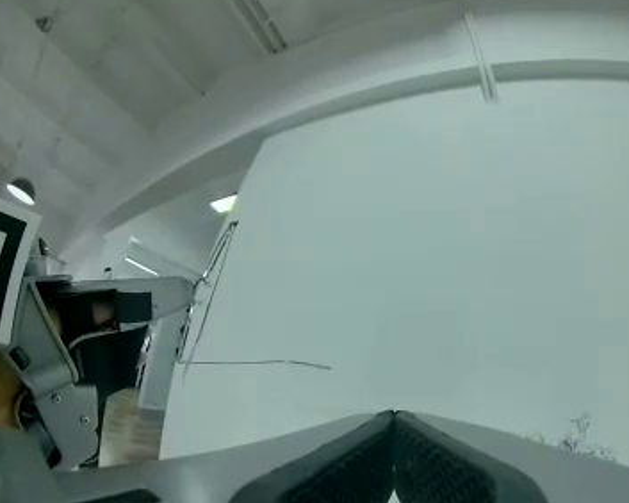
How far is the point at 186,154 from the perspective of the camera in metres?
1.74

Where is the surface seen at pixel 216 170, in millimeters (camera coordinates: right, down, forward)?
(-588, -476, 1631)

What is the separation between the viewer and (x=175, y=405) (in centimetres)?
77.1

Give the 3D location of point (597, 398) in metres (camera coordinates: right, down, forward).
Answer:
(0.416, 0.222, 0.220)

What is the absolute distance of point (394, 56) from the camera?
3.335 ft

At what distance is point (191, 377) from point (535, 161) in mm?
1113

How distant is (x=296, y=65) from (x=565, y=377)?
1.92 m

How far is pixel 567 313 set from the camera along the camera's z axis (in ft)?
1.02

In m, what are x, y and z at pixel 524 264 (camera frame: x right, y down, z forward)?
(0.384, 0.016, 0.396)

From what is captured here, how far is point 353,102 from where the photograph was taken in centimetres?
101.2

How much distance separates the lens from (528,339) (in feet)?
1.09

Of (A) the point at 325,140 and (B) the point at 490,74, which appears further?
(A) the point at 325,140

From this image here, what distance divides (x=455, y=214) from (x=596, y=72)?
2.554 feet

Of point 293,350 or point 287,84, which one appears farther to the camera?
point 287,84

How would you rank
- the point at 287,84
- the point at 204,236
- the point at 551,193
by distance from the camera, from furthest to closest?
the point at 204,236 → the point at 287,84 → the point at 551,193

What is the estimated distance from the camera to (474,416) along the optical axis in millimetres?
328

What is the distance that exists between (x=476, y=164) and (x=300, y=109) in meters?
0.82

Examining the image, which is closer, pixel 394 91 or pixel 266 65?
pixel 394 91

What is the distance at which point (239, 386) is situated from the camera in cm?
65.0

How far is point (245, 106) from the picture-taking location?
157.6cm

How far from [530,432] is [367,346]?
33.3 cm

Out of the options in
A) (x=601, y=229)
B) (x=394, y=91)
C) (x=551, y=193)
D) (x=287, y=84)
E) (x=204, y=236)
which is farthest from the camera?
(x=204, y=236)

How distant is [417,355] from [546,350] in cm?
22.9
